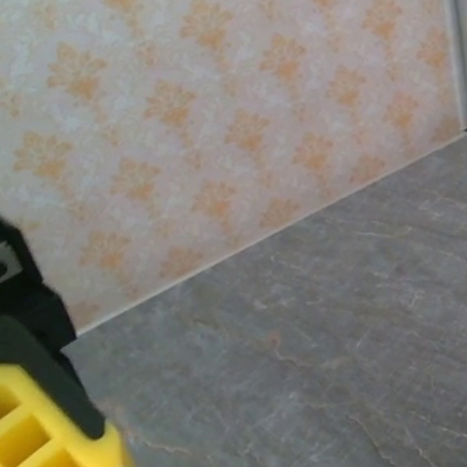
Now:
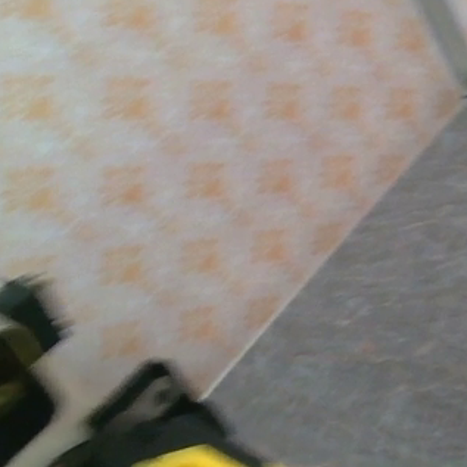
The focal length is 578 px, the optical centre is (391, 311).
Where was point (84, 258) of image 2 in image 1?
[2, 133]
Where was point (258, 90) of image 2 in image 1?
[262, 37]
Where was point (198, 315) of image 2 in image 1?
[110, 242]
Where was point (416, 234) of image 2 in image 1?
[368, 244]
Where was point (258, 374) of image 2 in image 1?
[150, 327]
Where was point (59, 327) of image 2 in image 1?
moved
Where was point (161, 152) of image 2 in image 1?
[133, 56]
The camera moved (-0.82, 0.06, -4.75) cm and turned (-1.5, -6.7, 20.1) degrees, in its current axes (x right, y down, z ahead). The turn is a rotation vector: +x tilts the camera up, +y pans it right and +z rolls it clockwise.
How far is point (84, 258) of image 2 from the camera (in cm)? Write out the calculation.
In image 1: (2, 133)
Lens distortion: too large to triangulate
Depth by eye: about 65.8 cm
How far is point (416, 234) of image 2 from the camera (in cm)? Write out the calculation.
In image 1: (368, 244)
Lens distortion: small
Corrected for the turn = (368, 244) rotated by (1.5, 6.7, -20.1) degrees = (410, 229)
Disparity in x = 410 - 416 = -6 px, too small to triangulate
Depth by eye: about 67.7 cm
